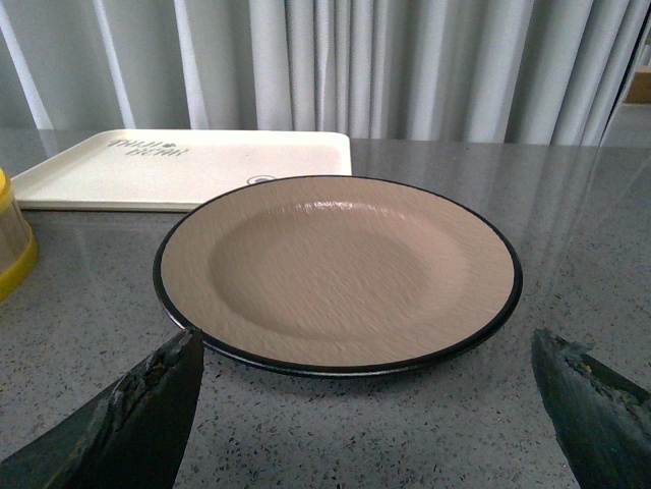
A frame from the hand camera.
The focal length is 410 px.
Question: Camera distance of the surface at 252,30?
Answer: 59.1 cm

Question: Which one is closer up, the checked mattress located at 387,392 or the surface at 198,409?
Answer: I can't answer that: there isn't a checked mattress in the photo.

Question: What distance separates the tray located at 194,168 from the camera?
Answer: 52.0 cm

